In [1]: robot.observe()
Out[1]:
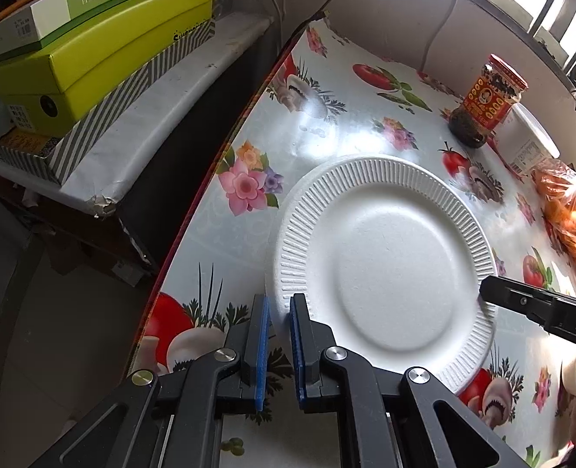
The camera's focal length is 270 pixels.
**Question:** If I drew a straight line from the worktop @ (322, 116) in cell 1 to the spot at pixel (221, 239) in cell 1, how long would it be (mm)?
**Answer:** 165

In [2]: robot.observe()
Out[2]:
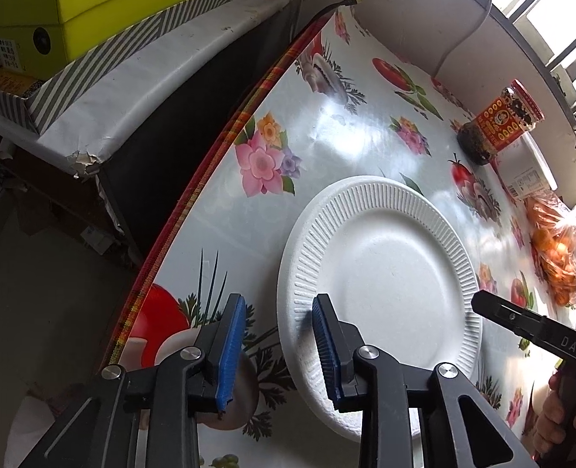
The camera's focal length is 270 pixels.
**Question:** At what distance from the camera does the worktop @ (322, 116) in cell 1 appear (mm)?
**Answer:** 247

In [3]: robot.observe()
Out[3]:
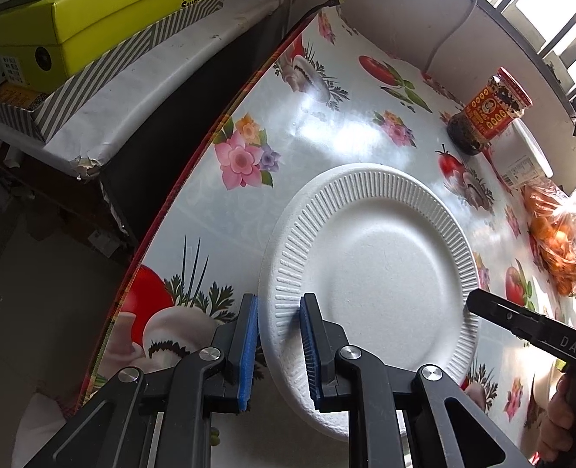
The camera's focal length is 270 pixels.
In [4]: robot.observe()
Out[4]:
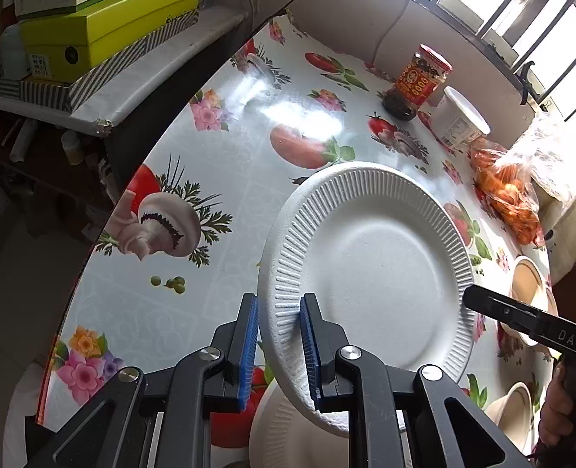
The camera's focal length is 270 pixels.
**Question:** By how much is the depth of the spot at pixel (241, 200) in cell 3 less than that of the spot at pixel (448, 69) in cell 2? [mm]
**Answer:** 222

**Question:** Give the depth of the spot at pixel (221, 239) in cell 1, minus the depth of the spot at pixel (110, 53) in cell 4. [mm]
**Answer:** -46

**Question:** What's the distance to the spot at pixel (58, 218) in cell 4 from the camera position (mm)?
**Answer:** 655

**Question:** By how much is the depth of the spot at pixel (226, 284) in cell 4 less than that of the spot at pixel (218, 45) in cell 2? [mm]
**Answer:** 29

